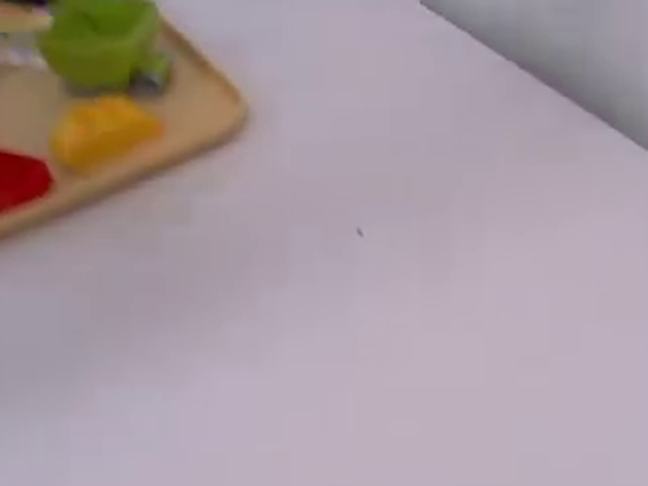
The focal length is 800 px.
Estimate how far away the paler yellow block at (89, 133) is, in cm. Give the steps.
Actual size ≈ 6.0 cm
Endpoints: (54, 150), (143, 109)
Size in the image = √((143 − 54)² + (150 − 109)²) = 98 px
Distance from the camera = focal length × actual size ÷ size in the image = 800 × 6.0 ÷ 98 = 49.0 cm
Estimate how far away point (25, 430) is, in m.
0.368
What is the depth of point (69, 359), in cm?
39.6
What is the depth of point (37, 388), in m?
0.385
